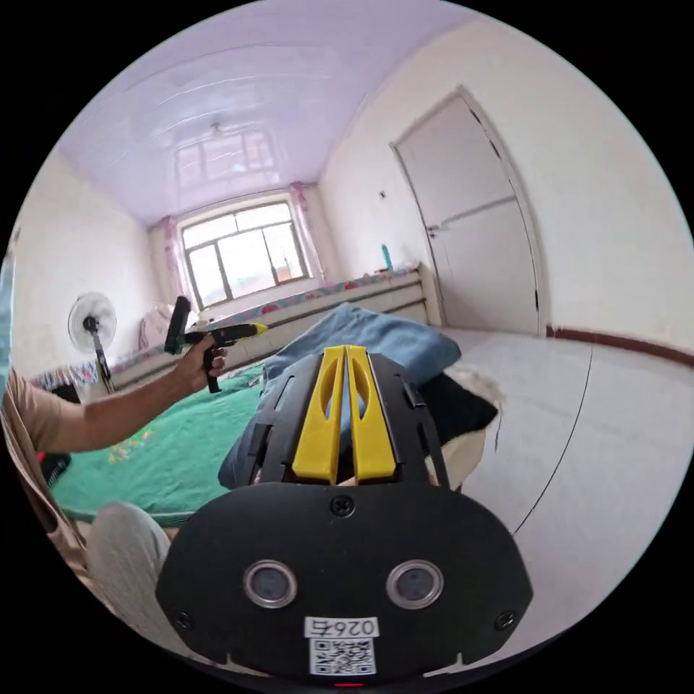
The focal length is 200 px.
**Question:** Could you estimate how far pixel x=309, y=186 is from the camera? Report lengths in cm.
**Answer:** 328 centimetres.

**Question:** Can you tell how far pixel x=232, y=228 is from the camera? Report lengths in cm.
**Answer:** 307 centimetres.

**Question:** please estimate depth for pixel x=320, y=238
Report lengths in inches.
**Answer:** 141 inches.

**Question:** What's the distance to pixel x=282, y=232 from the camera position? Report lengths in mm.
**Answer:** 3488 millimetres.

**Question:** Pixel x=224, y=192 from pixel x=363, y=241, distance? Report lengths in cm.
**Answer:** 269 centimetres.

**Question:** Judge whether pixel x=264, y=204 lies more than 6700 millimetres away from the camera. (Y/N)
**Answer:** N.

